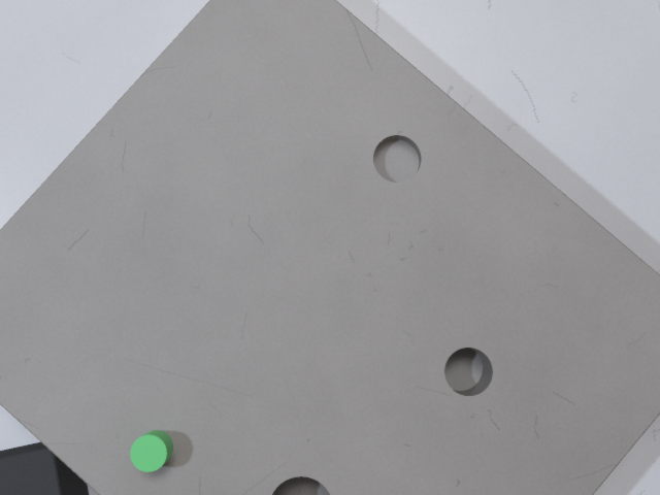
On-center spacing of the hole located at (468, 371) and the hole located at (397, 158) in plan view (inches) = 3 inches
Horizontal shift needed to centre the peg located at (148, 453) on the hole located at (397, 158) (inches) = 5 inches
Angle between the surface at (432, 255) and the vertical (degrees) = 90 degrees
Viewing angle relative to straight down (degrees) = 5 degrees
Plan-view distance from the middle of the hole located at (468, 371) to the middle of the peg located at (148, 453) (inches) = 4 inches
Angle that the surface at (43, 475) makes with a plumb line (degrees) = 90 degrees
